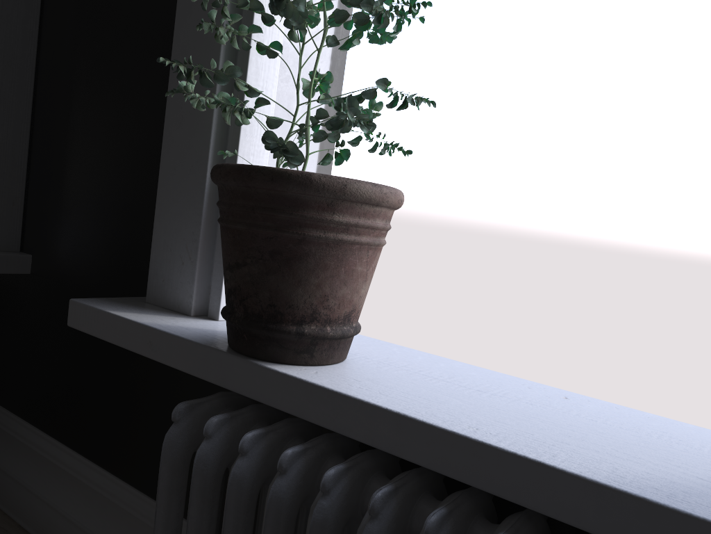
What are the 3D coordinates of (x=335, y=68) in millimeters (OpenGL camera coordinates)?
(-56, 597, -1747)

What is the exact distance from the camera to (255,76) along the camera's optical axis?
1.40m

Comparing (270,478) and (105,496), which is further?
(105,496)

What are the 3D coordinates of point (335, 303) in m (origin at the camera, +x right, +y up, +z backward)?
(-0.04, -0.04, -1.11)

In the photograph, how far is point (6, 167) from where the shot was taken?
2.11 m

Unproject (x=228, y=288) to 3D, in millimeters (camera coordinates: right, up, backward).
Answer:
(-236, -18, -1146)

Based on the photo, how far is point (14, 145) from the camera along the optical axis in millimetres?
2116

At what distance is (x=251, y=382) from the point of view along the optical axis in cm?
110

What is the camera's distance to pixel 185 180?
1.45 meters

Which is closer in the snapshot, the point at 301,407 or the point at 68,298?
the point at 301,407

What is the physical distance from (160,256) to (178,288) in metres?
0.10

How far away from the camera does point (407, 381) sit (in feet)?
3.66

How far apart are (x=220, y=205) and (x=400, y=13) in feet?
1.49

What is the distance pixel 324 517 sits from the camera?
2.95ft

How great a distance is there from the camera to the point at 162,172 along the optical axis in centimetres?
151

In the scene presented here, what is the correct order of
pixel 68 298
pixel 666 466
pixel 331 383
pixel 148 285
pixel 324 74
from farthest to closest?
1. pixel 68 298
2. pixel 148 285
3. pixel 324 74
4. pixel 331 383
5. pixel 666 466

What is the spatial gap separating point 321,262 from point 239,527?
1.50ft

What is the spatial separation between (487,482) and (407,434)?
0.44 ft

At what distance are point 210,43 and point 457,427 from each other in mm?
1028

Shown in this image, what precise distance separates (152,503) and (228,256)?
0.97 m

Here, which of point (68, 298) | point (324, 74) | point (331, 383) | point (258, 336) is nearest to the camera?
point (331, 383)

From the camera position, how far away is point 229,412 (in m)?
1.10

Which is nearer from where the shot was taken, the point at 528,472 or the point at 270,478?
the point at 528,472
